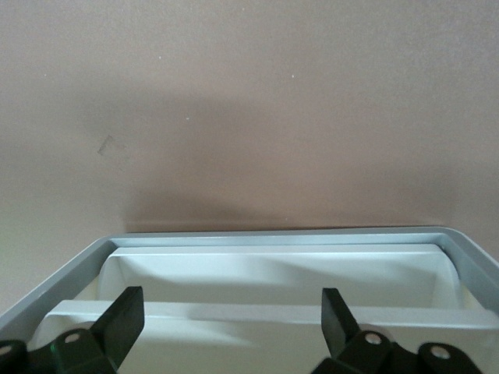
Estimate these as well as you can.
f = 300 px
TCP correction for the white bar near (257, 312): 1.3 cm right; 0.5 cm down.
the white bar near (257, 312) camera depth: 16.5 cm.
